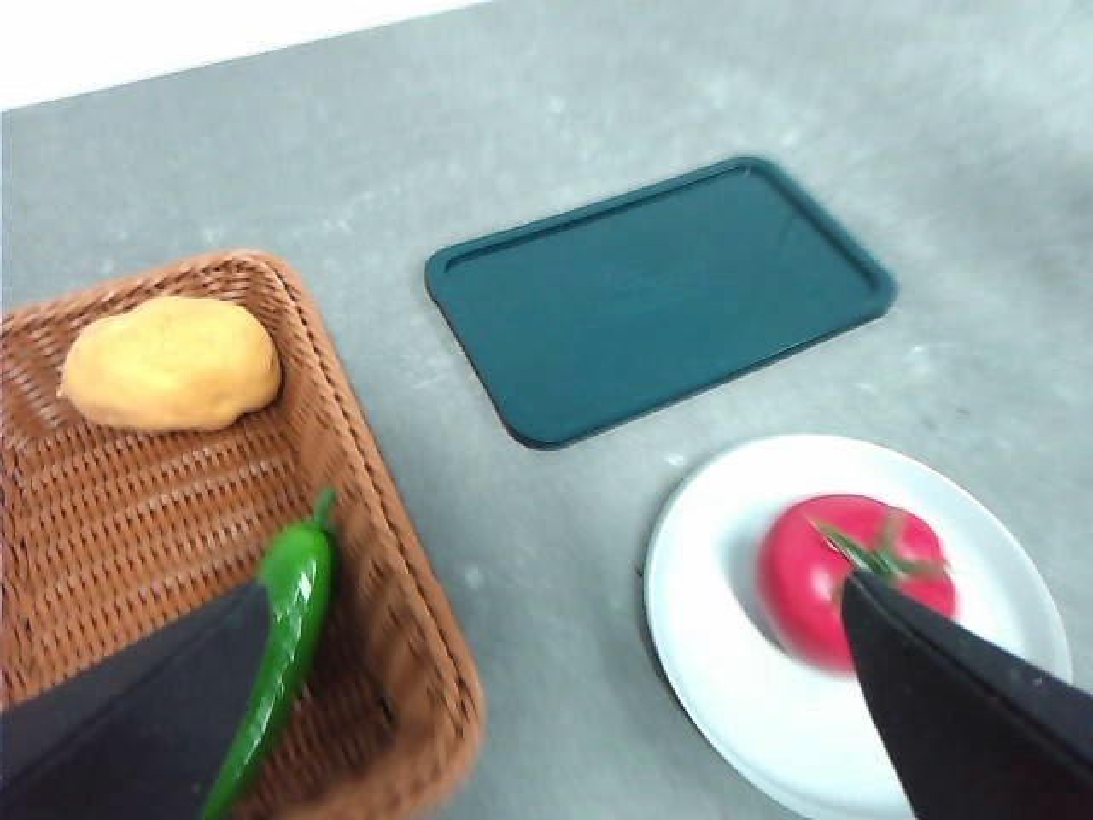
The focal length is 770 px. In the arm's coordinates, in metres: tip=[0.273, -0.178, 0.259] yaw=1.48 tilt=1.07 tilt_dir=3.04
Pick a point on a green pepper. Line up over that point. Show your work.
Green pepper: pixel (298, 564)
Going straight down, the gripper lands: below the picture
Error right in the picture ≈ -0.108 m
Error up in the picture ≈ 0.105 m
Picture right, in the arm's axes = (cos(yaw), sin(yaw)) = (cos(1.48), sin(1.48)) = (0.091, 0.996)
Picture up, in the arm's axes = (-sin(yaw), cos(yaw)) = (-0.996, 0.091)
Move = error right × picture right + error up × picture up = -0.108 × (0.091, 0.996) + 0.105 × (-0.996, 0.091) = (-0.114, -0.098) m
Target = tip + move = (0.273, -0.178) + (-0.114, -0.098) = (0.159, -0.276) m
Distance to move = √((-0.114)² + (-0.098)²) = 0.150 m
Already lined up (within 0.02 m)? 0.150 ≥ 0.02, so no
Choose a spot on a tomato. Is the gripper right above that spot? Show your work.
Tomato: pixel (825, 537)
Going straight down, the gripper lands: below the picture
Error right in the picture ≈ 0.118 m
Error up in the picture ≈ 0.123 m
Picture right, in the arm's axes = (cos(yaw), sin(yaw)) = (cos(1.48), sin(1.48)) = (0.091, 0.996)
Picture up, in the arm's axes = (-sin(yaw), cos(yaw)) = (-0.996, 0.091)
Move = error right × picture right + error up × picture up = 0.118 × (0.091, 0.996) + 0.123 × (-0.996, 0.091) = (-0.112, 0.129) m
Target = tip + move = (0.273, -0.178) + (-0.112, 0.129) = (0.161, -0.049) m
Distance to move = √((-0.112)² + 0.129²) = 0.171 m
Lined up (within 0.02 m)? 0.171 ≥ 0.02, so no
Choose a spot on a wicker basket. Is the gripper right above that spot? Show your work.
Wicker basket: pixel (130, 528)
Going straight down, the gripper lands: below the picture
Error right in the picture ≈ -0.203 m
Error up in the picture ≈ 0.141 m
Picture right, in the arm's axes = (cos(yaw), sin(yaw)) = (cos(1.48), sin(1.48)) = (0.091, 0.996)
Picture up, in the arm's axes = (-sin(yaw), cos(yaw)) = (-0.996, 0.091)
Move = error right × picture right + error up × picture up = -0.203 × (0.091, 0.996) + 0.141 × (-0.996, 0.091) = (-0.159, -0.189) m
Target = tip + move = (0.273, -0.178) + (-0.159, -0.189) = (0.114, -0.367) m
Distance to move = √((-0.159)² + (-0.189)²) = 0.247 m
Lined up (within 0.02 m)? 0.247 ≥ 0.02, so no
